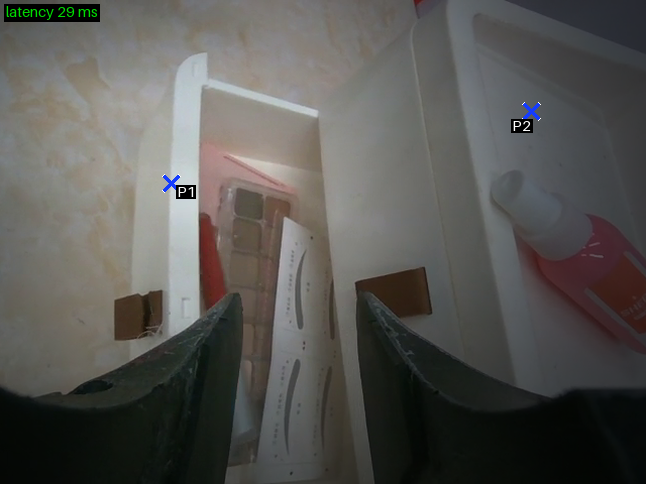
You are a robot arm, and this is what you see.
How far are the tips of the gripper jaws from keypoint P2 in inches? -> 7
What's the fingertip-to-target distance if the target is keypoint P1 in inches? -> 4
